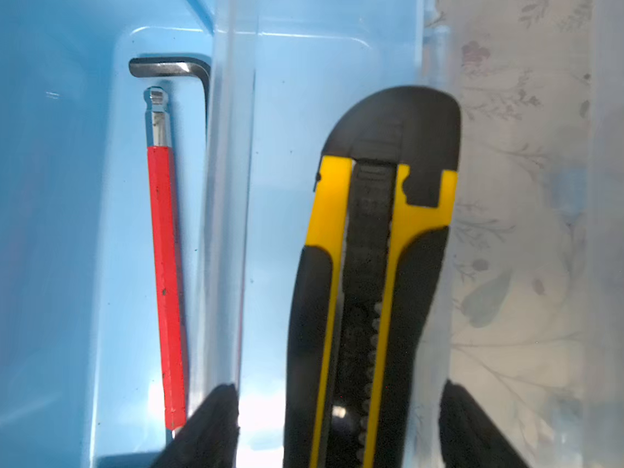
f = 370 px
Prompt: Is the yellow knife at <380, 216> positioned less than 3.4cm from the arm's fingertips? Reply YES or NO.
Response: NO.

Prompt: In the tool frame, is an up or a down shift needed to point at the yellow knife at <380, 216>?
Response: Up.

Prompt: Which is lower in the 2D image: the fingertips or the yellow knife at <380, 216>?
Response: The fingertips.

